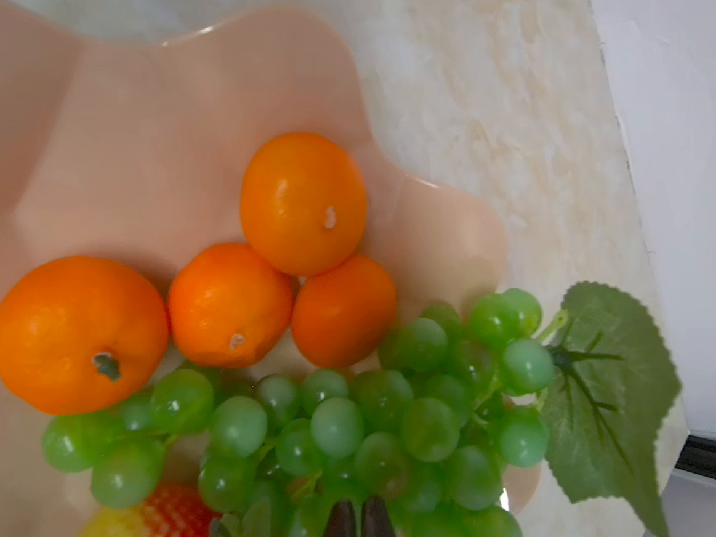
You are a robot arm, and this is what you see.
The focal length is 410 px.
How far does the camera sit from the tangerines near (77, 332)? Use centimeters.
~11.1 centimeters.
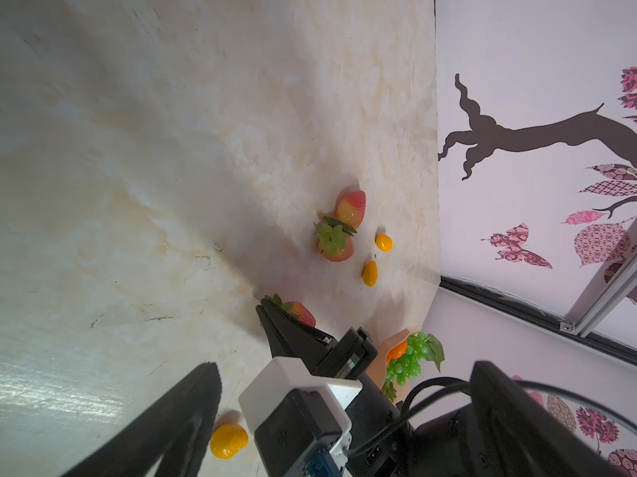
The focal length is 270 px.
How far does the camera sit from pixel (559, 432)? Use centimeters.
~5.8 centimeters.
